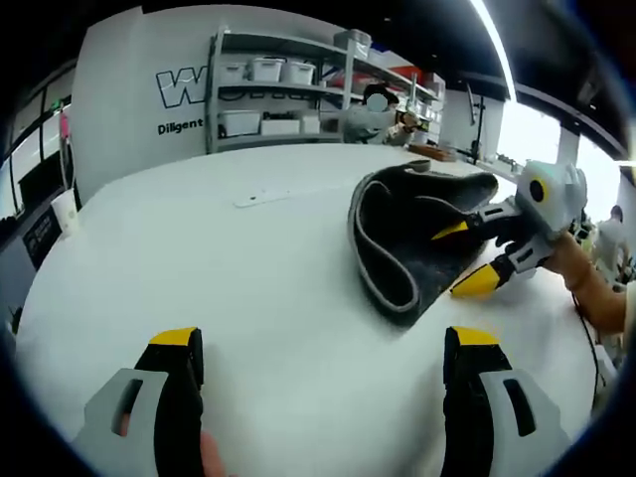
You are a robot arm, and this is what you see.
Question: Distance, point (420, 266) to point (354, 134) (inches)?
Answer: 58.8

Question: Which is closer: point (160, 147), point (420, 266)?
Answer: point (420, 266)

Question: What's the depth of point (360, 196) in this frame (inches)?
Answer: 7.3

